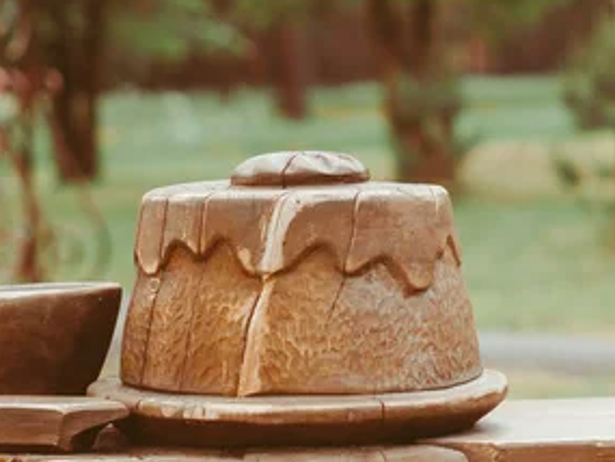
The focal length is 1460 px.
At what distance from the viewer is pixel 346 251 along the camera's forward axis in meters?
2.06

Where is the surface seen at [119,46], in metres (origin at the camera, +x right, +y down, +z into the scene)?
(-2.87, -2.83, 22.46)

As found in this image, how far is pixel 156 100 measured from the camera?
35.1 metres

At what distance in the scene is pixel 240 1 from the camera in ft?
61.0

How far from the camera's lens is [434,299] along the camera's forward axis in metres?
2.14

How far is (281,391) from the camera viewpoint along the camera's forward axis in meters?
2.05

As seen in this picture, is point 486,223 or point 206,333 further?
point 486,223

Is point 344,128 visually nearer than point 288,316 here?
No

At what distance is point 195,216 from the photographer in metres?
2.10

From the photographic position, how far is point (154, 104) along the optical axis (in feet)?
114

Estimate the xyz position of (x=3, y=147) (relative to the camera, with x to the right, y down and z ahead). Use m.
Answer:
(-1.45, -0.40, 7.06)

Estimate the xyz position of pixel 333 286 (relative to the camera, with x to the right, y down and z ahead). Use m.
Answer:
(0.04, 0.08, 2.06)

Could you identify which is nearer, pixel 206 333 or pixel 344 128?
pixel 206 333

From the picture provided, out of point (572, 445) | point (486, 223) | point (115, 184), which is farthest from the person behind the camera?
point (115, 184)

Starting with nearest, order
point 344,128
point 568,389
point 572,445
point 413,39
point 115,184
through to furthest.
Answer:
point 572,445 < point 568,389 < point 413,39 < point 115,184 < point 344,128

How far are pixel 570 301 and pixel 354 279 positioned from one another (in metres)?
7.45

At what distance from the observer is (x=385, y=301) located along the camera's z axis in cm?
208

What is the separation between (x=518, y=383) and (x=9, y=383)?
438cm

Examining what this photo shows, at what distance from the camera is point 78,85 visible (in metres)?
21.5

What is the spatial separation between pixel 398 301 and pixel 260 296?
20 centimetres

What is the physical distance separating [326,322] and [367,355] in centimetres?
7

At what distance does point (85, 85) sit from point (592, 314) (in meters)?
13.8

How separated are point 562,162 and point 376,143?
46.3 ft
